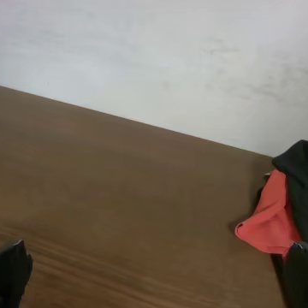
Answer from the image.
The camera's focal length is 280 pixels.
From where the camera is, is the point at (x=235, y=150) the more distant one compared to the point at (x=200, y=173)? Yep
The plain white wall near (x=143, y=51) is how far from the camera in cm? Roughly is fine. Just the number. 57
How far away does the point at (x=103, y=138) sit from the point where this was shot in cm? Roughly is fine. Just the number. 53
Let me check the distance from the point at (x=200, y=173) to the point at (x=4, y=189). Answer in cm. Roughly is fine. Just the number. 31
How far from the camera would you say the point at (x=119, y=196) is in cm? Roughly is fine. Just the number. 39
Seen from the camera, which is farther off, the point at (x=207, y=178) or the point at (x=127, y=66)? point at (x=127, y=66)
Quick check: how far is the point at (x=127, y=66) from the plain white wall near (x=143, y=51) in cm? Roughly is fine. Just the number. 5
